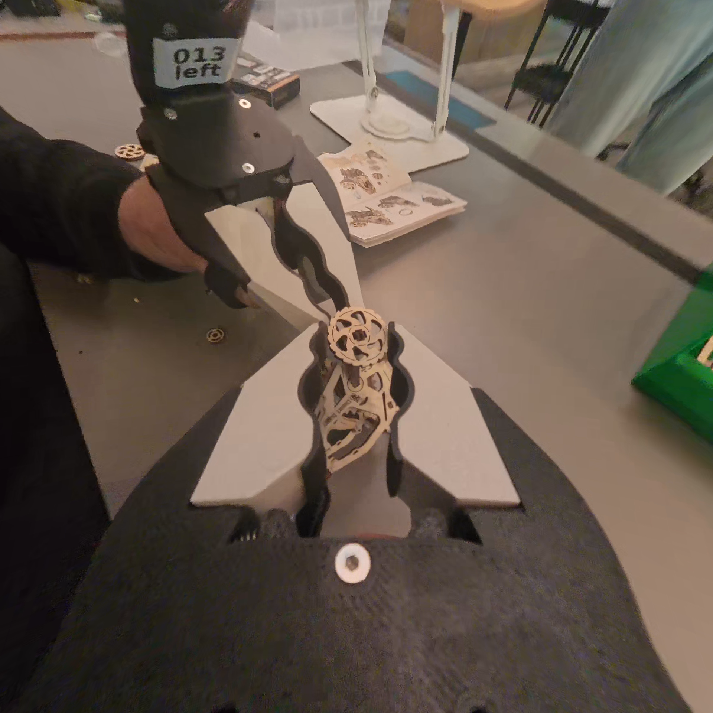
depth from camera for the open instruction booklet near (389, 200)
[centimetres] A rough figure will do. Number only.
34
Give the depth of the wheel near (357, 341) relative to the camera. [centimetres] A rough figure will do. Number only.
15
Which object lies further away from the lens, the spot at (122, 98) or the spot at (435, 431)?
spot at (122, 98)
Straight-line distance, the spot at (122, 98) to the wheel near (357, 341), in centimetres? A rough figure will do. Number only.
56
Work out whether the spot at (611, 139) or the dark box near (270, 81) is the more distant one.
spot at (611, 139)
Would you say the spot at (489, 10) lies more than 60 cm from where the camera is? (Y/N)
N
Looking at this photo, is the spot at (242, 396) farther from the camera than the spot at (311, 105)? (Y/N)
N
